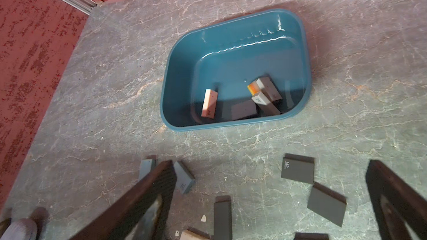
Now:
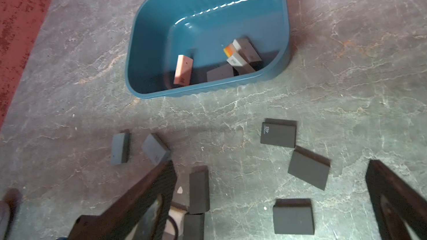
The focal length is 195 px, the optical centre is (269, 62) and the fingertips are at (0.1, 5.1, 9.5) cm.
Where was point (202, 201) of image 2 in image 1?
[225, 231]
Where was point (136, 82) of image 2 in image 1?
[169, 115]
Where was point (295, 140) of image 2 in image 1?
[313, 176]
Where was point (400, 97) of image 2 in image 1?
[409, 142]
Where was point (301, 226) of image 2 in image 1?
out of view
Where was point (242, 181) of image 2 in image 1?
[263, 213]
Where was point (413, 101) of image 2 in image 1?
[421, 146]
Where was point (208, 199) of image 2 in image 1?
[231, 229]
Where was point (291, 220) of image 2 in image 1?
out of view
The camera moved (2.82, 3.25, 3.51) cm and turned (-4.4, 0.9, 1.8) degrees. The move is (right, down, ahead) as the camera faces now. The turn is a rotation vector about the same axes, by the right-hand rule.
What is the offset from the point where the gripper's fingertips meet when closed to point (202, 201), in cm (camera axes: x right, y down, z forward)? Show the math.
In image 1: (225, 231)
Lens distortion: small
With the camera's turn undone = (225, 231) rotated by (4.4, -0.9, -1.8) degrees = (229, 208)
Disparity in x = 229 - 202 = 27 px
Pixels from centre = 229 - 269 = -40 px
Depth = (focal length * move right - pixels from centre * move ahead) / disparity = (195 * 2.82 - (-40) * 3.51) / 27 = (549.9 - (-140.4)) / 27 = 690.3 / 27 = 25.6 cm
Right of the camera: about -8.9 cm
Down from the camera: about 17.0 cm
From the fingertips = (right, down, depth) - fingertips = (-8.9, 17.0, 25.6) - (0.1, 5.1, 9.5) = (-9.0, 11.9, 16.1) cm
Would closing now pinch that exact spot? no
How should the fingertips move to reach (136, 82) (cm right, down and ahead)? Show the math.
In image 1: (169, 115)
Lens distortion: small
With the camera's turn undone = (169, 115) rotated by (4.4, -0.9, -1.8) degrees = (168, 103)
Disparity in x = 168 - 136 = 32 px
Pixels from centre = 168 - 269 = -101 px
Depth = (focal length * move right - pixels from centre * move ahead) / disparity = (195 * 2.82 - (-101) * 3.51) / 32 = (549.9 - (-354.51)) / 32 = 904.41 / 32 = 28.3 cm
Right of the camera: about -19.4 cm
Down from the camera: about 2.7 cm
From the fingertips = (right, down, depth) - fingertips = (-19.4, 2.7, 28.3) - (0.1, 5.1, 9.5) = (-19.5, -2.4, 18.8) cm
Would closing now pinch that exact spot? no
